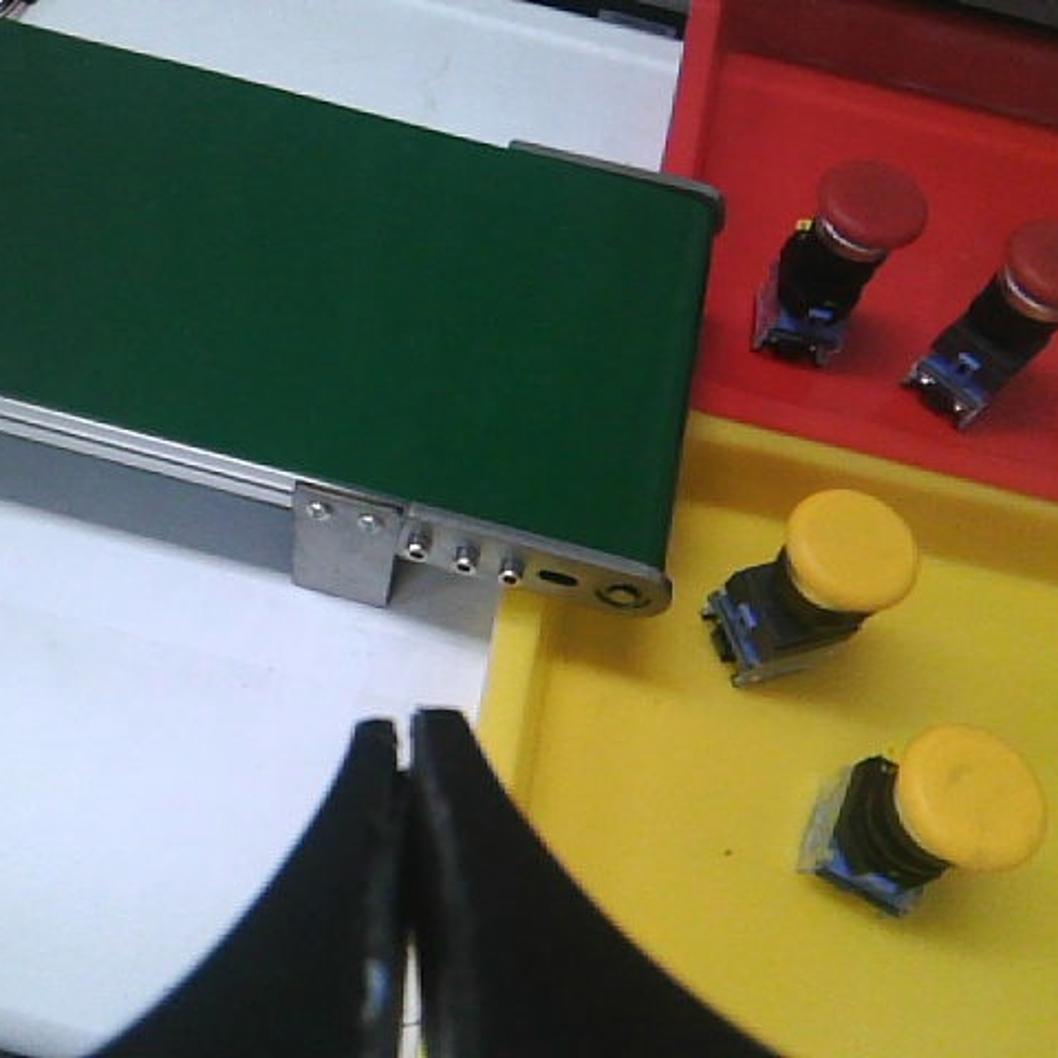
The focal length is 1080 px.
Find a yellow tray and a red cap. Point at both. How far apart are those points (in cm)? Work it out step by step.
Yellow tray: pixel (666, 781), depth ≈ 34.6 cm
Red cap: pixel (873, 203), depth ≈ 37.1 cm
Gap across the image ≈ 20.4 cm
Depth gap = 37.1 - 34.6 = 2.5 cm
Total distance = √(gap across the image² + depth gap²) = √(20.4² + 2.5²) = 20.6 cm
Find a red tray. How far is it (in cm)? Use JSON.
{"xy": [995, 111], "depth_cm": 51.3}
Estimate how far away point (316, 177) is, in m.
0.36
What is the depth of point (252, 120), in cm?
37.4
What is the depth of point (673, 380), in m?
0.34
